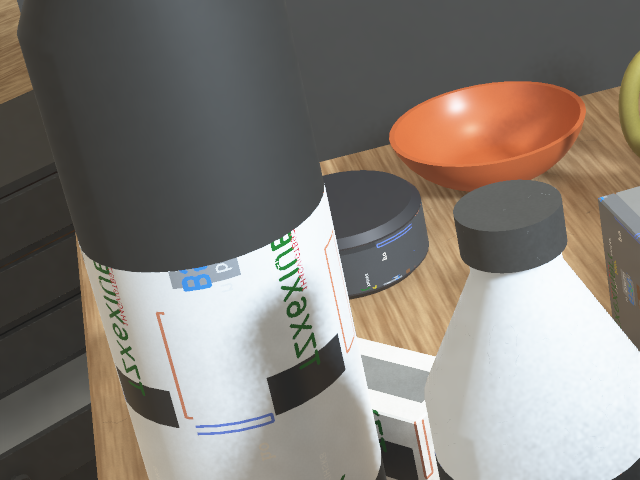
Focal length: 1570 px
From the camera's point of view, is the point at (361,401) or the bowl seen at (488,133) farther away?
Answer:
the bowl seen at (488,133)
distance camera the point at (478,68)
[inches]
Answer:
45.1 in
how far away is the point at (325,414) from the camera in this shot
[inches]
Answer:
21.7 in
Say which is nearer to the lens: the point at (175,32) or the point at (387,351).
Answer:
the point at (175,32)
